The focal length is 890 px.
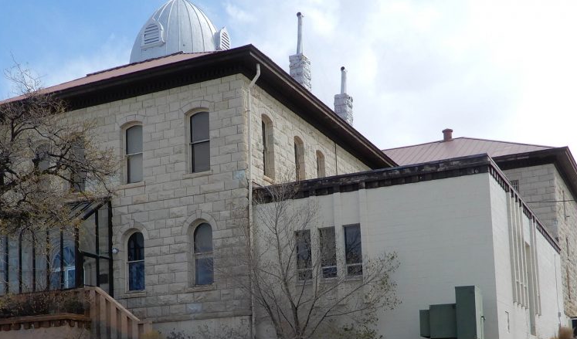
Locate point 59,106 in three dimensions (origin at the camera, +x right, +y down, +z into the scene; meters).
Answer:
(-6.02, -1.65, 23.40)

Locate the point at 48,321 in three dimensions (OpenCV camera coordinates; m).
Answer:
(-6.19, 3.92, 22.89)

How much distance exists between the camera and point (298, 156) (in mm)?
28332

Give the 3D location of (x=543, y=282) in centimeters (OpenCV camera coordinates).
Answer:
(872, 386, 3051)

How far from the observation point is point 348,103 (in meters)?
41.2

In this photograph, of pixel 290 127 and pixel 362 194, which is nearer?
pixel 362 194

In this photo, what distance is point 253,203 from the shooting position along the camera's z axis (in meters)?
24.1

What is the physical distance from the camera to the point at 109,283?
2533 cm

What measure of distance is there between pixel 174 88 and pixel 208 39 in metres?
15.9

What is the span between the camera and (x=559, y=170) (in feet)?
130

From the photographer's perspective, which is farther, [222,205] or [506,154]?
[506,154]

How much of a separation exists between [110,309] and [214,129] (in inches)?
223

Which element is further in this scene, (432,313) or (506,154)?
(506,154)

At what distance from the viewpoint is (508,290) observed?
75.6ft

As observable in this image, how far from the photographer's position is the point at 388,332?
72.6 ft

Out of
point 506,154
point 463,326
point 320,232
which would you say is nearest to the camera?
point 463,326

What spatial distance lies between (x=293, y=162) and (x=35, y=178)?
37.0 feet

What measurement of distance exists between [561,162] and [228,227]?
20027 millimetres

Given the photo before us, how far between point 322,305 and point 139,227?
20.1 feet

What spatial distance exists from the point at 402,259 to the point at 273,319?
357 centimetres

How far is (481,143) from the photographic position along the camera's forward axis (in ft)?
140

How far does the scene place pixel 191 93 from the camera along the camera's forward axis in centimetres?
2547

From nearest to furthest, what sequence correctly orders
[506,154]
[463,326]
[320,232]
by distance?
[463,326] < [320,232] < [506,154]
